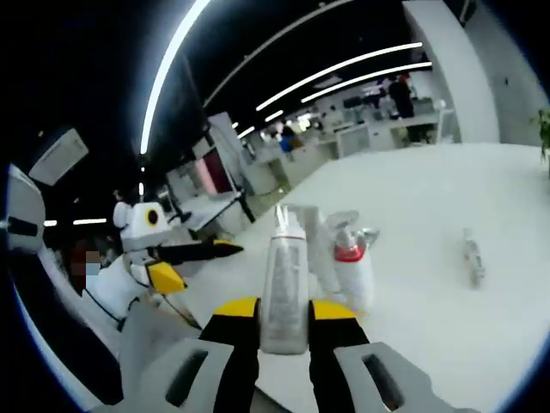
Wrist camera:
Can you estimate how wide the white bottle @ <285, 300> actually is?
2.6 centimeters

